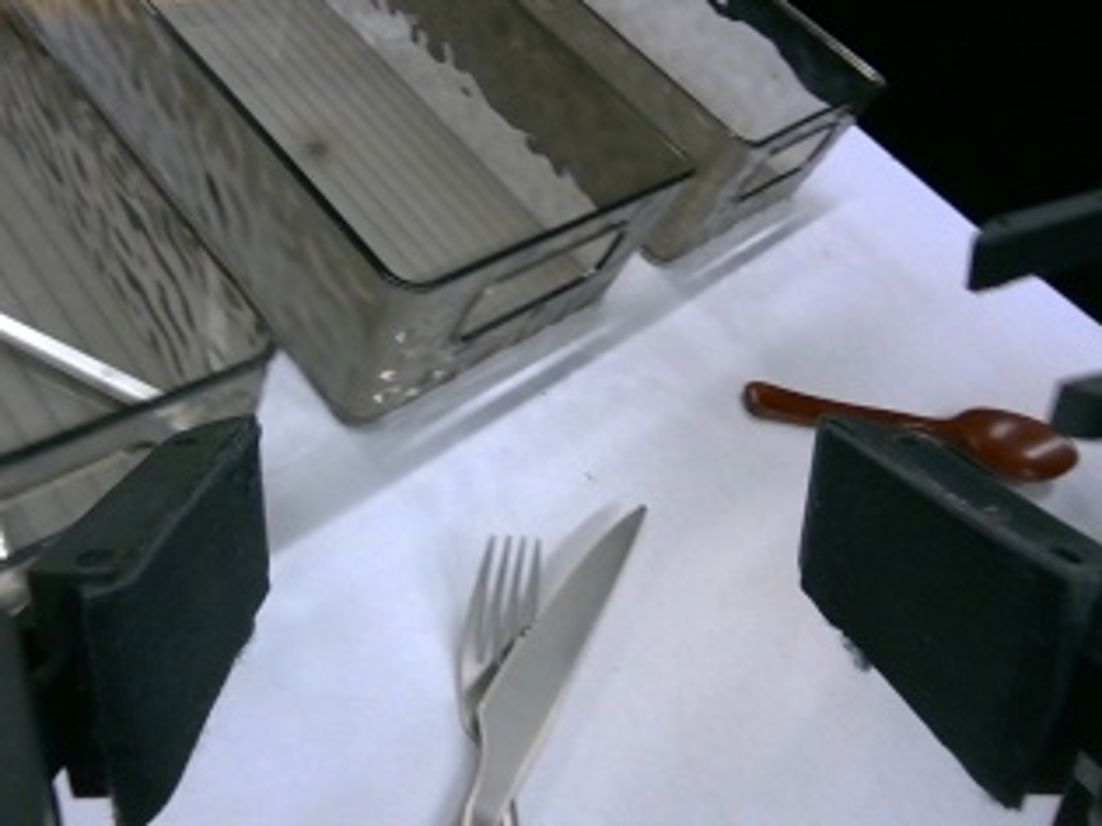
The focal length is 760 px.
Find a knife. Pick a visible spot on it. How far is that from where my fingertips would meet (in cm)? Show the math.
Where the fingertips would meet: at (539, 457), depth ≈ 11.4 cm
Knife: at (523, 694), depth ≈ 22.8 cm
Ahead = object depth − fingertip depth = 22.8 − 11.4 = 11.4 cm
Right of the fingertips ≈ 0.5 cm
Down from the fingertips ≈ 7.9 cm
Distance = √(ahead² + right² + down²) = √(11.4² + 0.5² + 7.9²) = 13.9 cm
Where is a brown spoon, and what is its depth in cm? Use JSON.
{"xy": [1002, 439], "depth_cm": 36.1}
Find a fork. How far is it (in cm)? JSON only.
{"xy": [509, 575], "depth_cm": 25.7}
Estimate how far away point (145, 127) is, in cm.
28.1
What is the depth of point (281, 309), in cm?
26.4
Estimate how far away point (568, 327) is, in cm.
33.3
